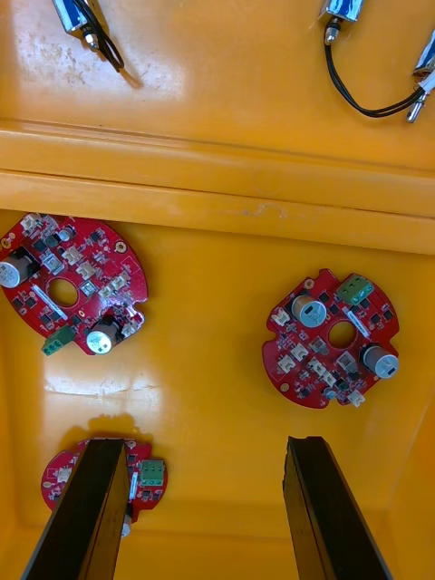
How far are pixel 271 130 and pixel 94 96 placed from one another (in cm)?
9.6

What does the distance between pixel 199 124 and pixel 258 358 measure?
15.0 centimetres

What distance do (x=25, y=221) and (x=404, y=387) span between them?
268 mm

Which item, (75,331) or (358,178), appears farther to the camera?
(75,331)

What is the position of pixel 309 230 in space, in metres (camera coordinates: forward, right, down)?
(0.146, 0.041, -0.021)

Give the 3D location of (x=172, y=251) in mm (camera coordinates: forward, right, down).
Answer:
(214, -22, -18)

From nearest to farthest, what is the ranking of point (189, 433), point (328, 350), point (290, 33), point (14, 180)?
point (14, 180), point (290, 33), point (328, 350), point (189, 433)

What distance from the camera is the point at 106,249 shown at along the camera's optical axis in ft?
0.653

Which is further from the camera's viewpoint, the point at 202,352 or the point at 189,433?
the point at 189,433

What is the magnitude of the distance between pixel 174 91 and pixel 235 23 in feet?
0.145

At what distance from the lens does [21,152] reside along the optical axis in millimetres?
134

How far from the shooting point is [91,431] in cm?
26.0

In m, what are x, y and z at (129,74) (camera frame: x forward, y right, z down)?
(0.183, -0.041, -0.107)

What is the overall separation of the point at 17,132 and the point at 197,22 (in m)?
0.107

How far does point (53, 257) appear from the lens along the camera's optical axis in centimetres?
20.4

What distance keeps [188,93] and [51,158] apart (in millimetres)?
88

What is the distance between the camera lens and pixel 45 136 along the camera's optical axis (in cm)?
13.3

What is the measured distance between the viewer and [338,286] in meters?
0.219

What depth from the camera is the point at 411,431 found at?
0.868 ft

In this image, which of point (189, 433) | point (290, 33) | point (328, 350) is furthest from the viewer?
point (189, 433)

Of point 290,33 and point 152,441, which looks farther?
point 152,441

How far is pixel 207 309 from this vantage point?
0.745ft

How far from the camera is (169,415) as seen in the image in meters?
0.255
